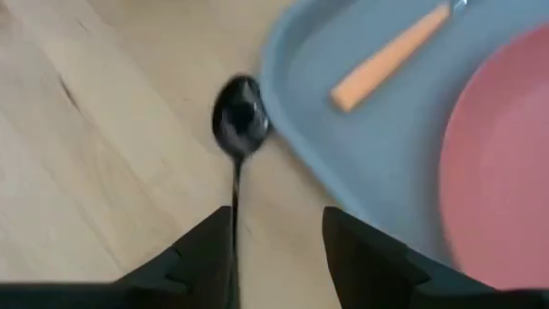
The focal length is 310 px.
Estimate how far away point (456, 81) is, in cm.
24.7
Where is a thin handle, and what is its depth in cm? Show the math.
Pixel: (367, 76)
Endpoints: (386, 46), (401, 63)
Apparent size = √((401 - 386)² + (63 - 46)²) = 23 px
Physical size ≈ 1.8 cm
Depth = focal length · physical size / apparent size = 310 · 1.8 / 23 = 24.3 cm
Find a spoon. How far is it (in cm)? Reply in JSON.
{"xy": [240, 120], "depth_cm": 22.5}
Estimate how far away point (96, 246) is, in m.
0.22
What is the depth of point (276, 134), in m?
0.23
